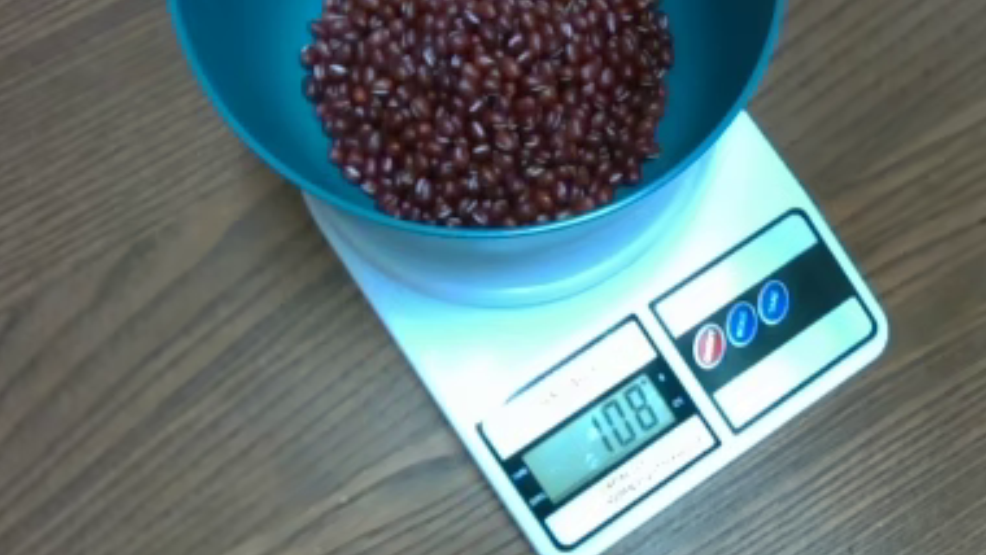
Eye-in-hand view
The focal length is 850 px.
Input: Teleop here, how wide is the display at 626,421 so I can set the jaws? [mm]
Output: I'd estimate 22 millimeters.
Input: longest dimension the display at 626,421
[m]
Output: I'd say 0.05 meters.
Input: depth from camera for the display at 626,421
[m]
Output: 0.29 meters or so.
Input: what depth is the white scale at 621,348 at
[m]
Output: 0.29 meters from the camera.
